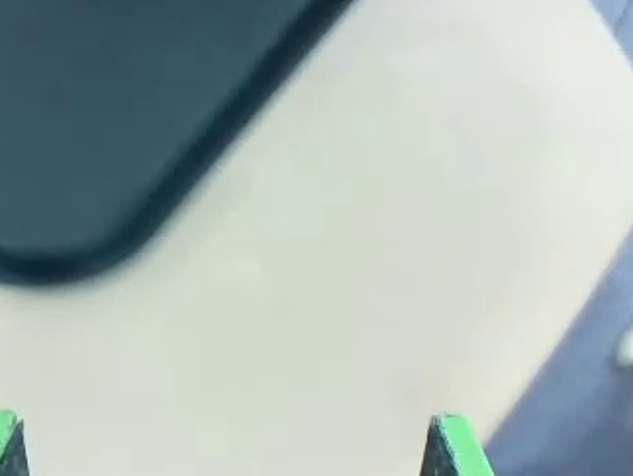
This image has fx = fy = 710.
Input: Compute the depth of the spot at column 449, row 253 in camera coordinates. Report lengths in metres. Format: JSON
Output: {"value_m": 0.365}
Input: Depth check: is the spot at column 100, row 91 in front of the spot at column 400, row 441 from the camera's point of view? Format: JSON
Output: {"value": true}
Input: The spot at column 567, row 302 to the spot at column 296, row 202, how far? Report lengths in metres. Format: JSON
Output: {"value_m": 0.195}
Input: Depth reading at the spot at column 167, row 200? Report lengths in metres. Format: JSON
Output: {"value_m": 0.284}
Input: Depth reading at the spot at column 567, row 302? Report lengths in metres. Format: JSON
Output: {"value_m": 0.414}
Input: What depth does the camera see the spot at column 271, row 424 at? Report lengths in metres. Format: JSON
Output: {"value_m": 0.337}
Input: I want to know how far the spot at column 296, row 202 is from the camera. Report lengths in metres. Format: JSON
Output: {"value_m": 0.322}
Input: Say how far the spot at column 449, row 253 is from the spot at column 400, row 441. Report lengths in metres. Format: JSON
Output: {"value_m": 0.106}
